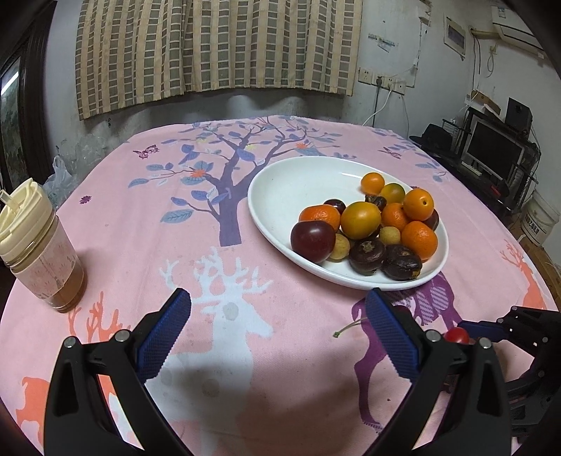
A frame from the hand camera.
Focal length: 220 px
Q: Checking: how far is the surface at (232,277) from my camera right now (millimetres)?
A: Maybe 191 millimetres.
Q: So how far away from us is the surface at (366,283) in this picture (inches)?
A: Close to 5.9 inches.
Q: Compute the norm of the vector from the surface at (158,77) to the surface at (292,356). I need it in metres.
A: Around 1.024 metres, point to point.
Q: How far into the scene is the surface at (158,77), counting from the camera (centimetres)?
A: Somewhere near 63.1 centimetres.
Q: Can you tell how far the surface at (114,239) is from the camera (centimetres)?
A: Close to 20.9 centimetres.
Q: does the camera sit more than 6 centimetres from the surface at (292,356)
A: yep
